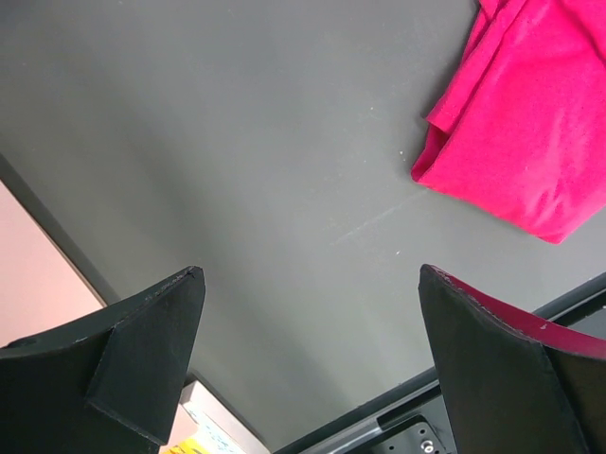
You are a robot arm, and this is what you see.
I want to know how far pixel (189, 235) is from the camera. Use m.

Depth: 0.320 m.

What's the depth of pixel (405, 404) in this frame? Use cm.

It's 41.7 cm away.

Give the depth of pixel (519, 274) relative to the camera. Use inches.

14.5 in.

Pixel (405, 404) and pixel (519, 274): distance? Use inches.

Around 7.5 in.

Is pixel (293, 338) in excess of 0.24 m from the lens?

Yes.

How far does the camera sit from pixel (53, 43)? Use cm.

It's about 26.2 cm away.

